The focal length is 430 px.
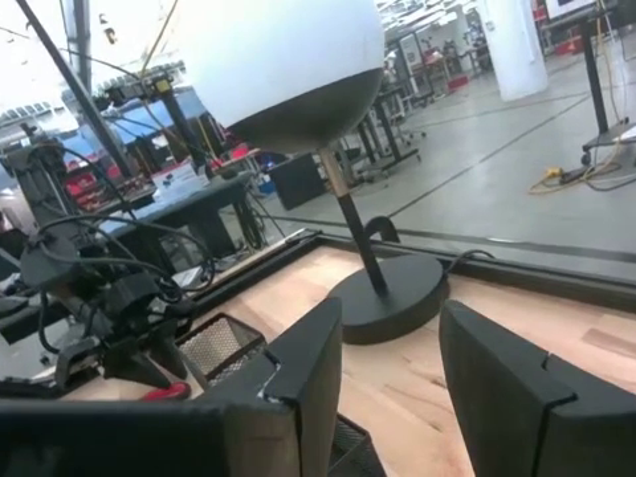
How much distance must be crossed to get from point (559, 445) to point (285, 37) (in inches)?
14.61

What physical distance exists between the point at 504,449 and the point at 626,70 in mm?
4285

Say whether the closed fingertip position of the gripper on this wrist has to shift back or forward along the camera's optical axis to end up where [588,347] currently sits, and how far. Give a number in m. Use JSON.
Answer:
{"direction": "forward", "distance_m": 0.211}

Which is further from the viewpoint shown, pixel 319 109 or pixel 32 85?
pixel 32 85

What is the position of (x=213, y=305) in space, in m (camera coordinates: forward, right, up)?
(0.761, -0.178, -0.116)

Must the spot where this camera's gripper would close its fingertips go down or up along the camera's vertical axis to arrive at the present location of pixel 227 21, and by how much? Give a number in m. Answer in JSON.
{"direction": "up", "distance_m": 0.204}

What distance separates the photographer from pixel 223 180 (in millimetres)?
1280

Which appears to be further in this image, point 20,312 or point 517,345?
point 20,312

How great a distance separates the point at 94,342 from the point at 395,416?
1.172ft

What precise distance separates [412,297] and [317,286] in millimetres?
227

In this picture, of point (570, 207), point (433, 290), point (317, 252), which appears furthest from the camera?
point (570, 207)

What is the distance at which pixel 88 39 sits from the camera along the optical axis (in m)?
4.06

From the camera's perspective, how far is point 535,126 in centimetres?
409.9

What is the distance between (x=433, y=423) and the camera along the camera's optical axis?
1.045 feet

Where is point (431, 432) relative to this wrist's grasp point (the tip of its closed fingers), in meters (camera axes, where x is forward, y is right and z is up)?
(0.204, 0.065, -0.125)

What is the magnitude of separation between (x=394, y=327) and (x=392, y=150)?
4779 mm

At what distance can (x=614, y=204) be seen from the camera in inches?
91.56

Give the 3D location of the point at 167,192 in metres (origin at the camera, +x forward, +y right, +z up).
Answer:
(1.295, -0.435, 0.133)

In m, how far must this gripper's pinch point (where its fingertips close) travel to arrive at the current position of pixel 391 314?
0.34

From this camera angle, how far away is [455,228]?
2931mm

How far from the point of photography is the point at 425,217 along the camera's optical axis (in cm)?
333.0

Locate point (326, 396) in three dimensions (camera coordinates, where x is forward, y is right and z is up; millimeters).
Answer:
(80, 2, -29)

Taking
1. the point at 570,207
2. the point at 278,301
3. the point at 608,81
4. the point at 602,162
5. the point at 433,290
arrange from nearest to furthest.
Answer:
1. the point at 433,290
2. the point at 278,301
3. the point at 570,207
4. the point at 602,162
5. the point at 608,81

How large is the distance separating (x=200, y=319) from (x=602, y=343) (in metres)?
0.60

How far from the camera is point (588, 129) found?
140.00 inches

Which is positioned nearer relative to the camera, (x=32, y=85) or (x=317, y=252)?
(x=317, y=252)

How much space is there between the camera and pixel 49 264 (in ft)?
1.71
